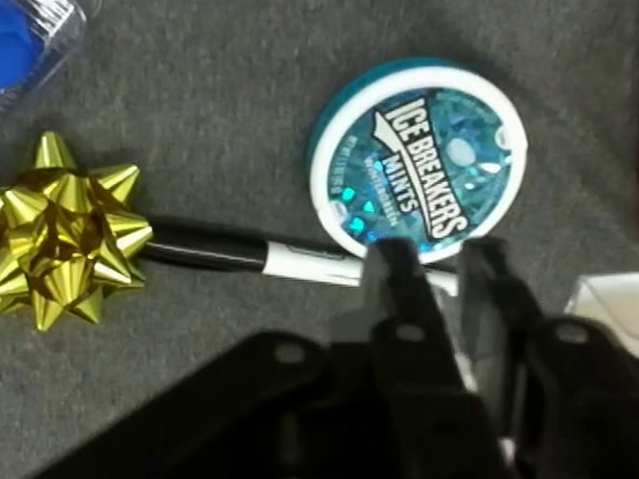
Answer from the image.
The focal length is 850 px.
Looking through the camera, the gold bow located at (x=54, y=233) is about 29.2 cm away.
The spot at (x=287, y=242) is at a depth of 32.9 cm.
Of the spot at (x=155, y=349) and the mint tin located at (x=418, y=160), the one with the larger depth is the spot at (x=155, y=349).
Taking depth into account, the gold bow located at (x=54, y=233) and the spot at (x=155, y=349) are 7.6 cm apart.
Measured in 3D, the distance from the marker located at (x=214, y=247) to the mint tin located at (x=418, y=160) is 8.2 cm.
